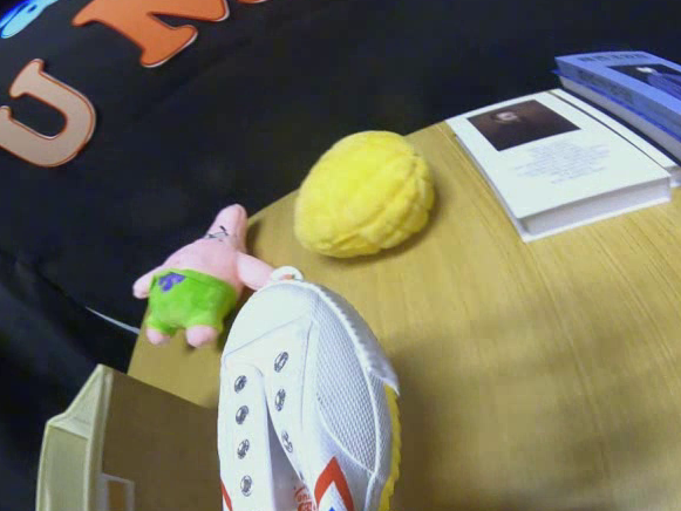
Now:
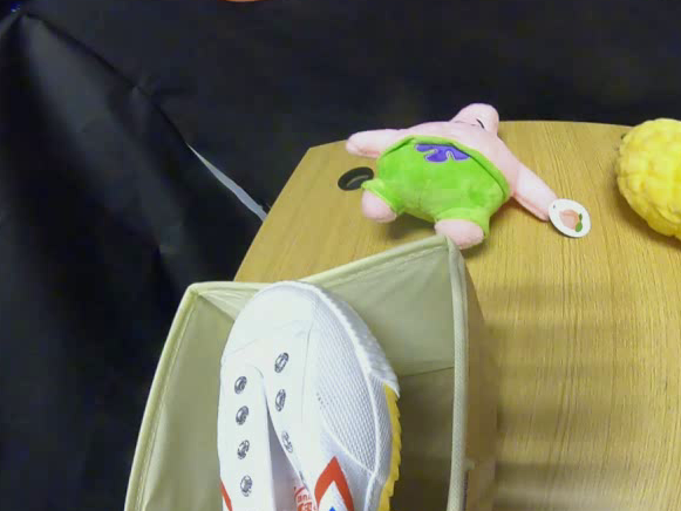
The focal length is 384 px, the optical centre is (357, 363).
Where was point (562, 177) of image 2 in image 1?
[285, 247]
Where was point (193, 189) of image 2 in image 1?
[93, 339]
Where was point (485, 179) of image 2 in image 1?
[200, 289]
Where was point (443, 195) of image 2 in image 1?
[180, 312]
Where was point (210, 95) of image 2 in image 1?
[72, 259]
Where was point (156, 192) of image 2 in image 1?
[63, 350]
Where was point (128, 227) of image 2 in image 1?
[52, 383]
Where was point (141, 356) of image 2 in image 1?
hidden
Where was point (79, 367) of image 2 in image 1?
hidden
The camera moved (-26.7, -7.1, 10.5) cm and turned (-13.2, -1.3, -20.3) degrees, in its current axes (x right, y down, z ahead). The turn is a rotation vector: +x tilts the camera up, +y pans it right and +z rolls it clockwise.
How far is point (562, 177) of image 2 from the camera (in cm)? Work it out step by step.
Match in image 1: (285, 247)
Lens distortion: too large to triangulate
Depth ≈ 39.5 cm
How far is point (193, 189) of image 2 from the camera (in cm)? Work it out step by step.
Match in image 1: (93, 339)
Lens distortion: too large to triangulate
Depth ≈ 85.1 cm
